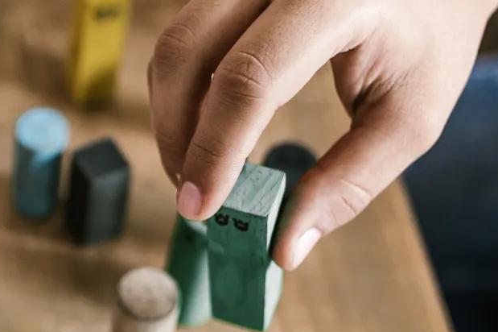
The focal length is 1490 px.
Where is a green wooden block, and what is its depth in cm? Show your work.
Pixel: (245, 251)
Edges: (238, 325), (253, 165)
Size in the image = √((253 - 238)² + (325 - 165)²) = 161 px
Actual size ≈ 5.1 cm
Distance = focal length · actual size / size in the image = 1490 · 5.1 / 161 = 47.2 cm
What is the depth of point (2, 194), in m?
0.567
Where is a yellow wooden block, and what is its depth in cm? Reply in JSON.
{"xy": [99, 31], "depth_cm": 57.5}
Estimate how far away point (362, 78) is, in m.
0.483
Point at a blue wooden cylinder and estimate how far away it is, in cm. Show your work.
Pixel: (38, 161)
Edges: (31, 219), (44, 109)
Size in the image = √((44 - 31)² + (219 - 109)²) = 111 px
Actual size ≈ 4.1 cm
Distance = focal length · actual size / size in the image = 1490 · 4.1 / 111 = 55.0 cm
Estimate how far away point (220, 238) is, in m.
0.467
